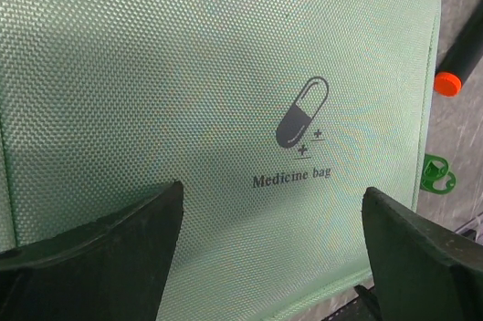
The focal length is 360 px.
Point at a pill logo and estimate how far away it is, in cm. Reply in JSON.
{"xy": [313, 95], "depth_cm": 17.6}
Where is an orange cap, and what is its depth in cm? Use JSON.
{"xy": [446, 83], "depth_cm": 42.0}
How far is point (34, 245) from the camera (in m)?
0.083
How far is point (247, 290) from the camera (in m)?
0.177
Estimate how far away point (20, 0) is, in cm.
9.9
